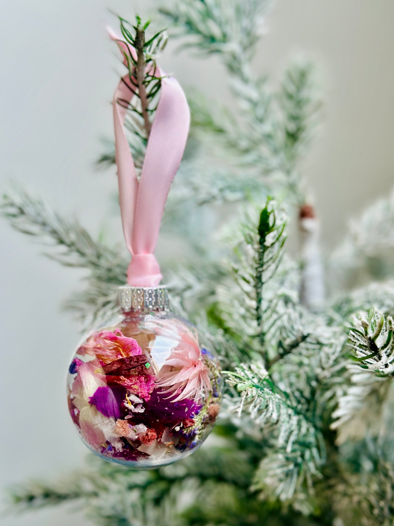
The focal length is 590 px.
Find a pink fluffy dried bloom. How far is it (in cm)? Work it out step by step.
Pixel: (183, 365)
Edges: (175, 321), (187, 397)
Size in the image = sqrt((187 - 175)^2 + (397 - 321)^2) = 77 px
Physical size ≈ 3.0 cm
Distance = focal length * physical size / size in the image = 590 * 3.0 / 77 = 23.0 cm
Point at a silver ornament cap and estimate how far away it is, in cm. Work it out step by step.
Pixel: (143, 299)
Edges: (119, 298), (168, 299)
Size in the image = sqrt((168 - 119)^2 + (299 - 298)^2) = 49 px
Physical size ≈ 2.1 cm
Distance = focal length * physical size / size in the image = 590 * 2.1 / 49 = 25.3 cm
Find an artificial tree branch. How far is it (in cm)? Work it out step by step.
Pixel: (142, 76)
Edges: (138, 23), (147, 137)
Size in the image = sqrt((147 - 138)^2 + (137 - 23)^2) = 114 px
Physical size ≈ 4.8 cm
Distance = focal length * physical size / size in the image = 590 * 4.8 / 114 = 24.8 cm
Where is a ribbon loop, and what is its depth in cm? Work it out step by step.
Pixel: (152, 175)
Edges: (139, 284), (156, 70)
Size in the image = sqrt((156 - 139)^2 + (284 - 70)^2) = 215 px
Physical size ≈ 9.2 cm
Distance = focal length * physical size / size in the image = 590 * 9.2 / 215 = 25.2 cm
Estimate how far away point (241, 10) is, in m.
0.343
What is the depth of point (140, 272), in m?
0.252
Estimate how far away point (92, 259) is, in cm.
30.7
